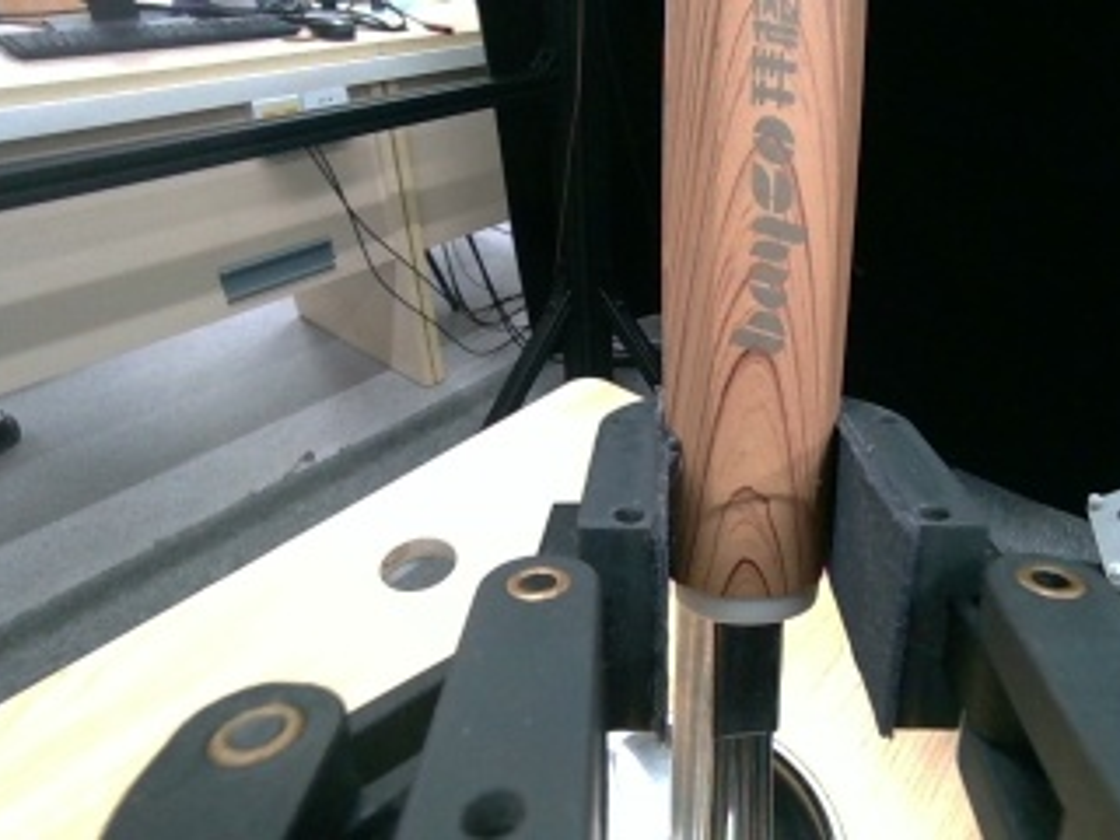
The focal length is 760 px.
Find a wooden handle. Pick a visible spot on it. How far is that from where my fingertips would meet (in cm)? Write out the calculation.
Where the fingertips would meet: at (734, 470), depth ~ 11.4 cm
Wooden handle: at (764, 61), depth ~ 8.6 cm
Forward = object depth - fingertip depth = 8.6 - 11.4 = -2.8 cm
Right of the fingertips ~ 0.1 cm
Down from the fingertips ~ -4.8 cm
Total distance = sqrt(forward**2 + right**2 + down**2) = sqrt((-2.8)**2 + 0.1**2 + (-4.8)**2) = 5.6 cm
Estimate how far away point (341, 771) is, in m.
0.057
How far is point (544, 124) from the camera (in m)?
1.308
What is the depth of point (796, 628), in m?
0.467
